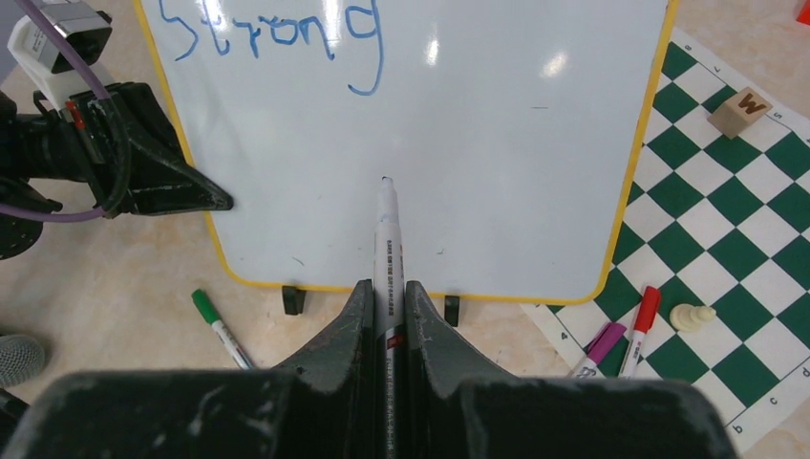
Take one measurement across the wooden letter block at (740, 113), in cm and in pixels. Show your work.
True size ≈ 3.2 cm
Edges: (729, 99), (750, 125)
Size in pixels = √((750 − 729)² + (125 − 99)²) = 33 px
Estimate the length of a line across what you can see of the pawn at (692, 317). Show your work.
True size ≈ 3.5 cm
Edges: (669, 317), (714, 317)
Size in pixels = 714 − 669 = 45 px
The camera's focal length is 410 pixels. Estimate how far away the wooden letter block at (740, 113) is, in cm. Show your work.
Depth = focal length × true size ÷ size in pixels = 410 × 3.2 ÷ 33 = 39.8 cm
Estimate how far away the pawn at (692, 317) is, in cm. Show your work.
Depth = focal length × true size ÷ size in pixels = 410 × 3.5 ÷ 45 = 31.9 cm
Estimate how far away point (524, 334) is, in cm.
37.4
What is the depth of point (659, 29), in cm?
24.7
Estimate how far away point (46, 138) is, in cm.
33.1
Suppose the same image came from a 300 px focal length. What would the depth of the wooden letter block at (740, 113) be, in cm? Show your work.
Depth = focal length × true size ÷ size in pixels = 300 × 3.2 ÷ 33 = 29.1 cm
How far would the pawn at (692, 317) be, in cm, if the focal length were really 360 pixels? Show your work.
Depth = focal length × true size ÷ size in pixels = 360 × 3.5 ÷ 45 = 28.0 cm
